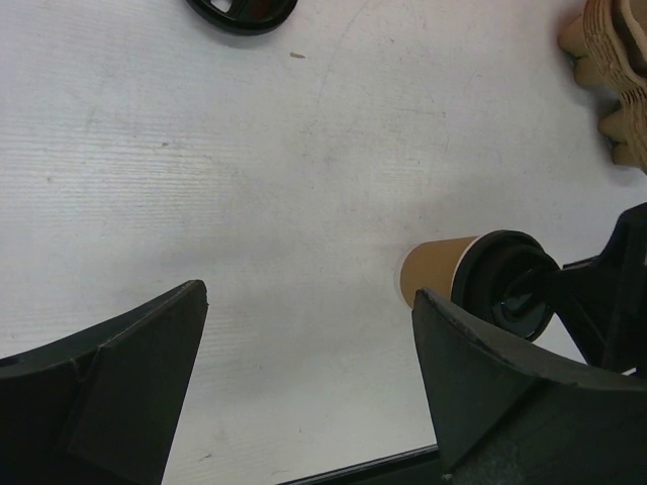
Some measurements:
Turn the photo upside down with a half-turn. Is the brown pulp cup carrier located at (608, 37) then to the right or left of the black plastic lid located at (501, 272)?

left

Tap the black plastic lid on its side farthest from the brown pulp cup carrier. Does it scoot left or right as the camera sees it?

right

